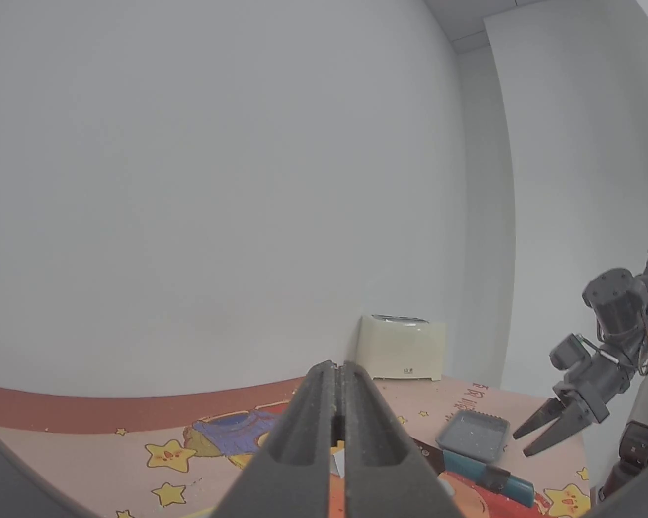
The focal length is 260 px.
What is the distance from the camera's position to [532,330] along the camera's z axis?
3.431ft

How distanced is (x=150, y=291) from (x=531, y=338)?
59.63 inches

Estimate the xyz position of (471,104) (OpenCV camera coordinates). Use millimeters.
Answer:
(1073, -1101, 1501)

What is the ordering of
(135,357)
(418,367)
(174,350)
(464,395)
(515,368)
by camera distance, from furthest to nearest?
1. (515,368)
2. (418,367)
3. (464,395)
4. (174,350)
5. (135,357)

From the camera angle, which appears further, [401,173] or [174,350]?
[401,173]

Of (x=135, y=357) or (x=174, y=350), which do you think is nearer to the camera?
(x=135, y=357)

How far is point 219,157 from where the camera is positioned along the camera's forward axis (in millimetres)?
460

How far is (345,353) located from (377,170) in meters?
0.579

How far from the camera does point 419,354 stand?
2.142ft

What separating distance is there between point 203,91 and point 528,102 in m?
1.703

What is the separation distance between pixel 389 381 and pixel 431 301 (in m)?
0.561

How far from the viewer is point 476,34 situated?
1435 mm

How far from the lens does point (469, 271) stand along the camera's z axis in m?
1.427

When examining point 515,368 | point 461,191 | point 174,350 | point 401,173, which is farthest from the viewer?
point 461,191

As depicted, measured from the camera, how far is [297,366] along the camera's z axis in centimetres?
60.0

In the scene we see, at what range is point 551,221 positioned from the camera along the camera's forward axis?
102.4 cm

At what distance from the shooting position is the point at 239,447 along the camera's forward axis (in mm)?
313

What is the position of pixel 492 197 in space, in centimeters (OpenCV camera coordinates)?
(103.4, -36.2, 137.5)

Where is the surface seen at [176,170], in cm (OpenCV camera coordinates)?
(-26.5, -15.4, 40.6)

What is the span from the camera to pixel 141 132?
35.7 centimetres

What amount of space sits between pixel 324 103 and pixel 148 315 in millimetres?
659

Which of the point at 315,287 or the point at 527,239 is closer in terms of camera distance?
the point at 315,287

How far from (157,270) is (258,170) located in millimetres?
283
